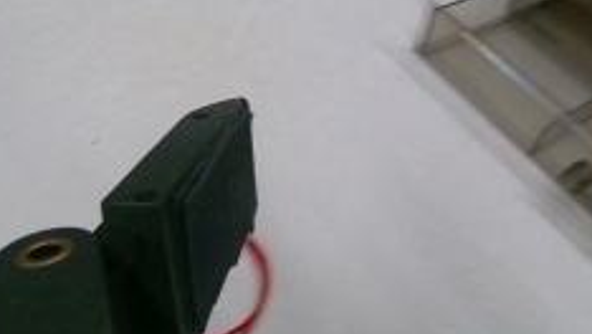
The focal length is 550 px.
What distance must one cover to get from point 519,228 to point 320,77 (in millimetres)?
107

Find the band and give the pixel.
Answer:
(241, 315)

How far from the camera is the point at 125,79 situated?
231 mm

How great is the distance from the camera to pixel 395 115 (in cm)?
23.4

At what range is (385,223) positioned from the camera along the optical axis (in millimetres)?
197

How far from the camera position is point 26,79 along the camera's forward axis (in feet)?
0.744

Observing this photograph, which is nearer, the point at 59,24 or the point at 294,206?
the point at 294,206

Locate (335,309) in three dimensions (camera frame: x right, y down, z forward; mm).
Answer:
(13, 44, 176)

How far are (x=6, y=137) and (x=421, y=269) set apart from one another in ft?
0.495

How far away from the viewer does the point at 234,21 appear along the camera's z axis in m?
0.263

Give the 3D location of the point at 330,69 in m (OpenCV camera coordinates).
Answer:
(0.016, -0.044, 0.248)

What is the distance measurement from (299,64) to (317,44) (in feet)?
0.058

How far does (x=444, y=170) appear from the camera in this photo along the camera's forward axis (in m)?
0.216

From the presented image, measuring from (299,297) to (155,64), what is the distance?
12.0 cm

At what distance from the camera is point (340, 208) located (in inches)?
7.87

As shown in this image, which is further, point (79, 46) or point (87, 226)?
point (79, 46)

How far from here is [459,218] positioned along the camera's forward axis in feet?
0.661
